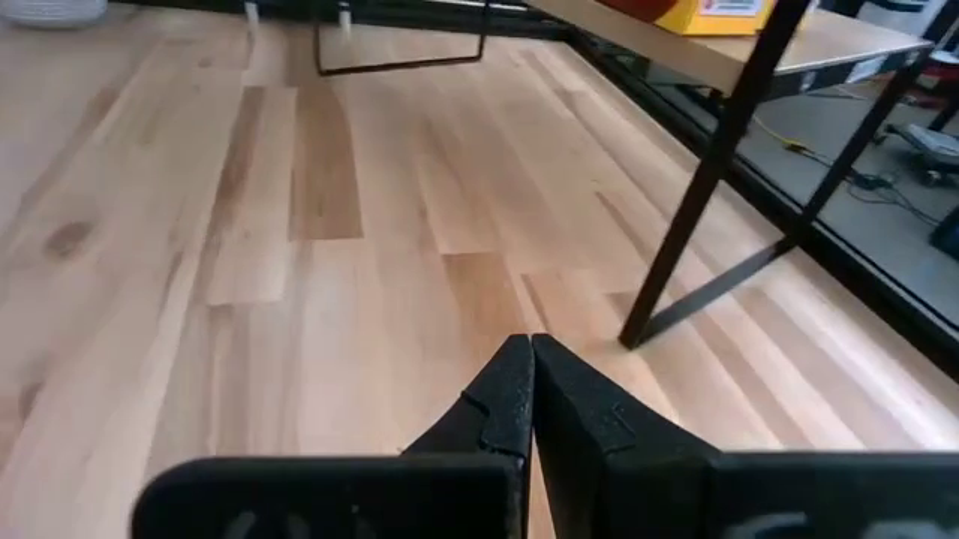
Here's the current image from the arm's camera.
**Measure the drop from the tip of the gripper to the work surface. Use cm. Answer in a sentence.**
The fingertips are 10.6 cm off the work surface.

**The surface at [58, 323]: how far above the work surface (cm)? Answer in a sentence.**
Relative to the work surface, the height of the surface at [58, 323] is 0.0 cm.

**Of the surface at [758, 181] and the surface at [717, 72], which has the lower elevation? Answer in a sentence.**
Of the surface at [758, 181] and the surface at [717, 72], the surface at [758, 181] is lower.

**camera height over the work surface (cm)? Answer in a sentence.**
The camera is 18.8 cm above the work surface.

